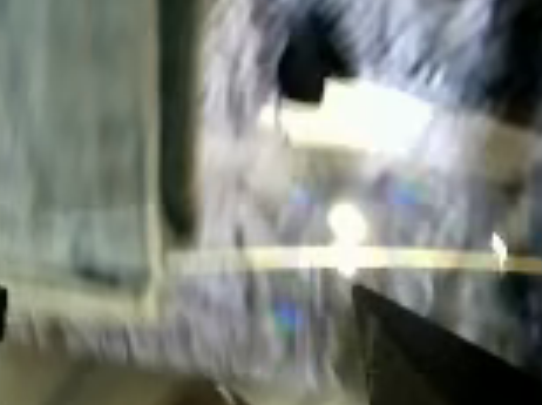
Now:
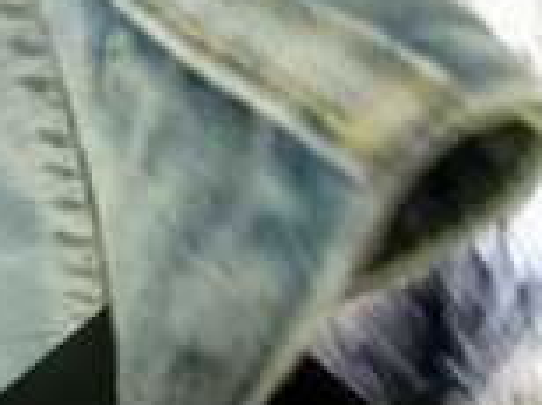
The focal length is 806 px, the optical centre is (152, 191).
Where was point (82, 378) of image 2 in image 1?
on the gripper
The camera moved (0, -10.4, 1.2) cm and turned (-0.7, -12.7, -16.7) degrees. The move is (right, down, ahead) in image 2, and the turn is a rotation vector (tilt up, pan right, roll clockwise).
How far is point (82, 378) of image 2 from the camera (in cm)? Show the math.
In image 1: it moves with the camera, so can't triangulate
Depth ≈ 12.0 cm
